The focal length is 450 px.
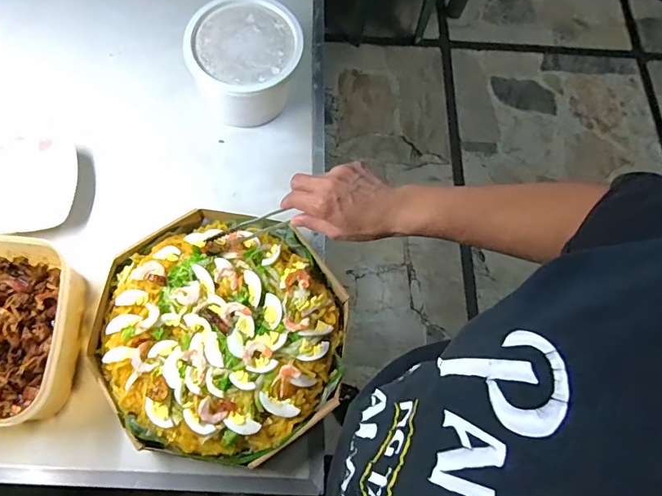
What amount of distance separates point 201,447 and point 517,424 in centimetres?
37.6

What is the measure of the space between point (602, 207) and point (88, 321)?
1.850 ft

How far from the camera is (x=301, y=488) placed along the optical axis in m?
0.531

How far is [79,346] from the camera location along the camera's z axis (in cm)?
53.0

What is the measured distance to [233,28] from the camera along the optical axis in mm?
642

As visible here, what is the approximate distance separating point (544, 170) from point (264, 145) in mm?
1201

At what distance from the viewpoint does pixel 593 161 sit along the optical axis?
1.617m

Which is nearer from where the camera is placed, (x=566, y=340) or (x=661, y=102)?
(x=566, y=340)

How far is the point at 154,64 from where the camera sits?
71.5cm

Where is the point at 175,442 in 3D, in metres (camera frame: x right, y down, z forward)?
(-0.176, 0.220, 0.484)

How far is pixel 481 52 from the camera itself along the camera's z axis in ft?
5.673

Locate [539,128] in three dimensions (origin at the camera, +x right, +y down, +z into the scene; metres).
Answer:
(0.675, -0.394, 1.641)

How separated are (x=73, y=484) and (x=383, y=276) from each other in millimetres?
1038

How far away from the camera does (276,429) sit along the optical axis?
0.517m

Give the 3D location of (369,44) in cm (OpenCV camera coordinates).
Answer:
(12.8, -73.3, 170.0)

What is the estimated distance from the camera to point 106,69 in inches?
27.19

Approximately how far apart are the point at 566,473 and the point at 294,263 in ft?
1.355

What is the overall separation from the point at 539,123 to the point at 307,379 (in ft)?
4.721

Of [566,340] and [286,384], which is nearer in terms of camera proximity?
[566,340]

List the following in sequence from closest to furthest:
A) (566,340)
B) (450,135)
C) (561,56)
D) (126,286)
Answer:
1. (566,340)
2. (126,286)
3. (450,135)
4. (561,56)

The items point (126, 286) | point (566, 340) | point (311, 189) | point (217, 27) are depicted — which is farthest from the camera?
point (217, 27)

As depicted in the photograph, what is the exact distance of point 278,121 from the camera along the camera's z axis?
703 millimetres

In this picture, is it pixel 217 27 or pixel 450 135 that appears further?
pixel 450 135
